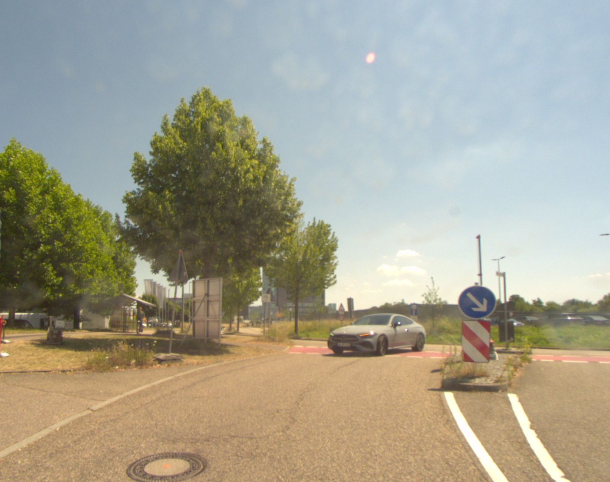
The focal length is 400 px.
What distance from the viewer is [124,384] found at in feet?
25.3

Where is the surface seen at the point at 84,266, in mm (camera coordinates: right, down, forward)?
(-12590, 1313, 21182)

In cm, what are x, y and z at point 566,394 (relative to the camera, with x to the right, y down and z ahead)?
(515, 309, 826)

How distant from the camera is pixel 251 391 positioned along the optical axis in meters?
7.89

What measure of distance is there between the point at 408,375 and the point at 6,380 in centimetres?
961

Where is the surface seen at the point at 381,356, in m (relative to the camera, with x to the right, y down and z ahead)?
(2.44, 3.74, 12.86)

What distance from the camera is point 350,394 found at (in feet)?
25.8

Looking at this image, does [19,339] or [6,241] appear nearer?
[19,339]

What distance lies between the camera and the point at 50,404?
5.81 meters

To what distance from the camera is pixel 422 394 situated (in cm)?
775

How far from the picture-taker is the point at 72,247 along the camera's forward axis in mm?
21091

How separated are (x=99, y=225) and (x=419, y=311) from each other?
27863 millimetres

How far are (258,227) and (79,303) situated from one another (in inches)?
725

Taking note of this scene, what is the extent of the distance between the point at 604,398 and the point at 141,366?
381 inches

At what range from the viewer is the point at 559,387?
362 inches

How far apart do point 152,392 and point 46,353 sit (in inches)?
232

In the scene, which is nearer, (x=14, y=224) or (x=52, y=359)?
(x=52, y=359)

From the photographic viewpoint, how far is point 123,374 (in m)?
8.40

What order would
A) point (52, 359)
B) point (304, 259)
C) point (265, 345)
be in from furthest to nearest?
1. point (304, 259)
2. point (265, 345)
3. point (52, 359)

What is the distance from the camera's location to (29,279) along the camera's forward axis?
62.1 ft

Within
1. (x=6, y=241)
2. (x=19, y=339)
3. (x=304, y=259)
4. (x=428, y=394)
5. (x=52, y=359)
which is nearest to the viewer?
(x=428, y=394)

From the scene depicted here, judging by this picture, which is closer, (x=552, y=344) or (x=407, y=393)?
(x=407, y=393)

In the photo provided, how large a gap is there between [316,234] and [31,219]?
64.6 feet
